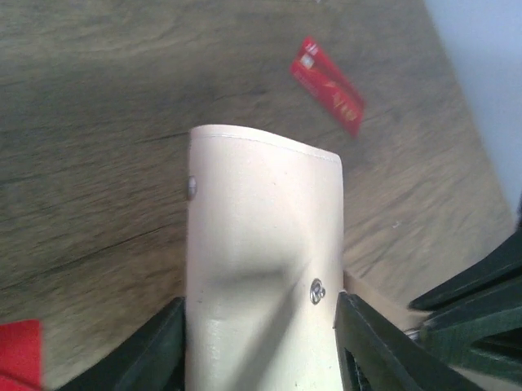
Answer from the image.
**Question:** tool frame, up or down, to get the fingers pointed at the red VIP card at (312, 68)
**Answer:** up

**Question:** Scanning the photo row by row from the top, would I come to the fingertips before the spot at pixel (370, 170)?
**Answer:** no

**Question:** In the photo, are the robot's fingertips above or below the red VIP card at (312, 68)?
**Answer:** below

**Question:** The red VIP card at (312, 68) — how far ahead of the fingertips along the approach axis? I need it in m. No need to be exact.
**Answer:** approx. 0.22 m

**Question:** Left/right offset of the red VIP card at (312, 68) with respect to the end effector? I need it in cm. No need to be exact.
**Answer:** right by 4 cm

